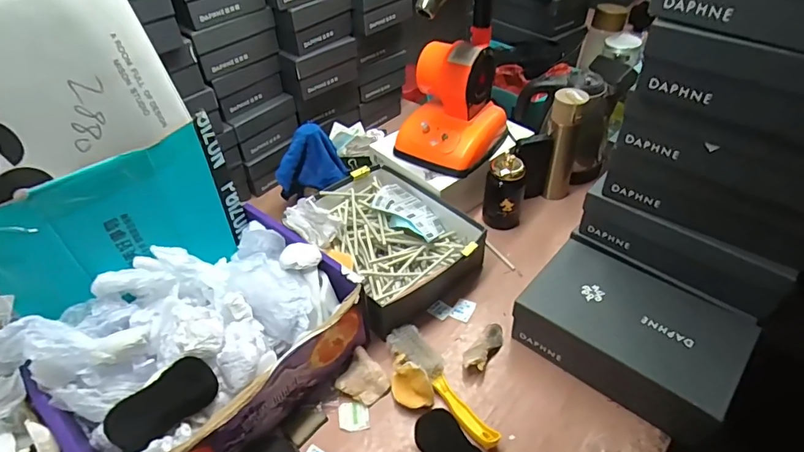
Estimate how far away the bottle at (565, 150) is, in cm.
100.7
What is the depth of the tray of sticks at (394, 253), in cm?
91.6
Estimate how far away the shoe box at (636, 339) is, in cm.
74.1
